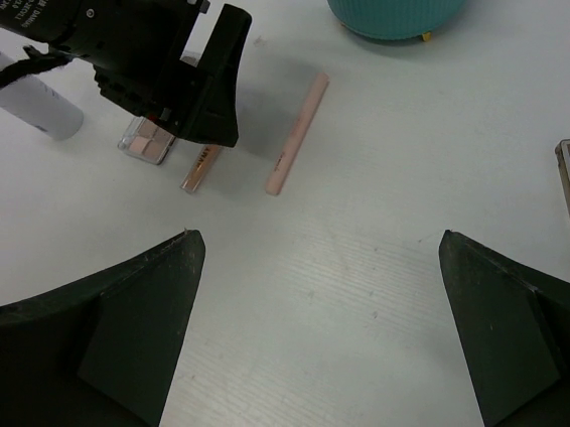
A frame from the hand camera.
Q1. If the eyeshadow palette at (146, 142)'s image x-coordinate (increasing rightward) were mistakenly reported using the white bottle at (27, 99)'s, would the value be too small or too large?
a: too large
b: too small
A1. b

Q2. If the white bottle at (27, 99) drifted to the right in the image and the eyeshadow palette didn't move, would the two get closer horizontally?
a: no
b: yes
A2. b

